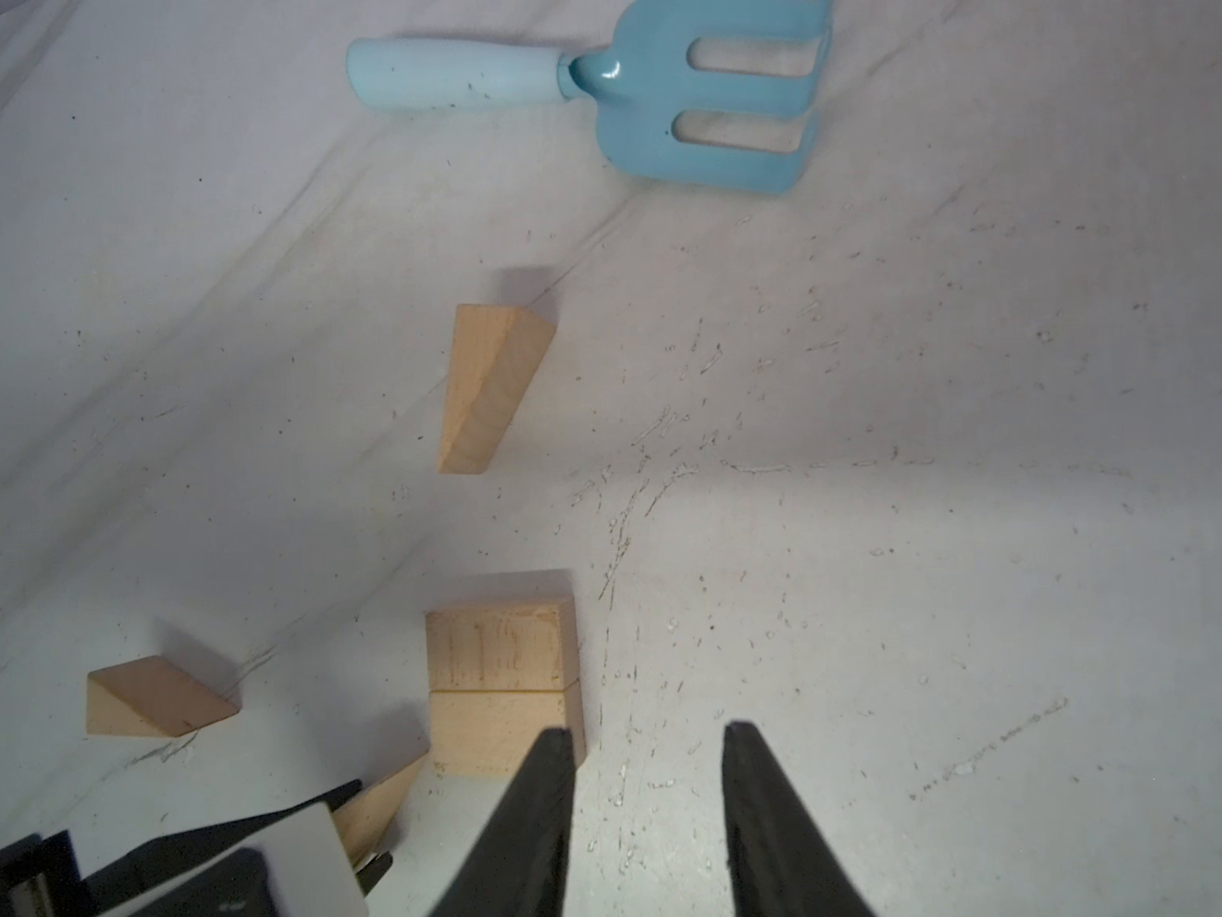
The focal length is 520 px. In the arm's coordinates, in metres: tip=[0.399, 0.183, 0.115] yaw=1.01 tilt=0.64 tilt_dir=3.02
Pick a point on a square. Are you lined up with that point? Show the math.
Square: at (501, 678)
Spot straight below the gripper: (732, 638)
Error right in the picture ≈ -0.088 m
Error up in the picture ≈ -0.018 m
Picture right, in the arm's axes = (cos(yaw), sin(yaw)) = (cos(1.01), sin(1.01)) = (0.532, 0.847)
Picture up, in the arm's axes = (-sin(yaw), cos(yaw)) = (-0.847, 0.532)
Move = error right * picture right + error up * picture up = -0.088 * (0.532, 0.847) + (-0.018) * (-0.847, 0.532) = (-0.032, -0.084) m
Target = tip + move = (0.399, 0.183) + (-0.032, -0.084) = (0.367, 0.099) m
Length of the move = sqrt((-0.032)^2 + (-0.084)^2) = 0.090 m
Lined up (within 0.02 m)? 0.090 >= 0.02, so no
